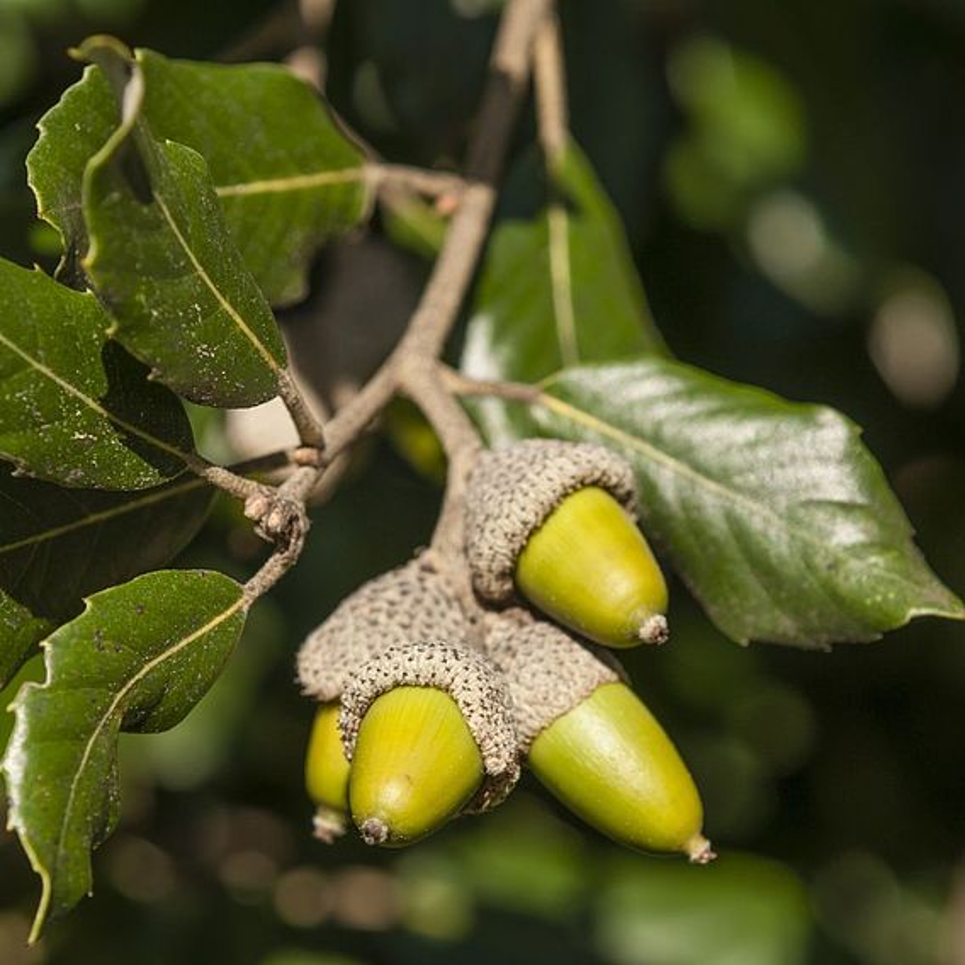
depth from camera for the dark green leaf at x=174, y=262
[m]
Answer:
about 0.195 m
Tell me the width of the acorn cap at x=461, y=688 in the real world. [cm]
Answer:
about 1.5 cm
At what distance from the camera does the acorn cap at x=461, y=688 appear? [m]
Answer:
about 0.205 m
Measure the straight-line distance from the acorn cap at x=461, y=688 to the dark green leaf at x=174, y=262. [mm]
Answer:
about 46 mm
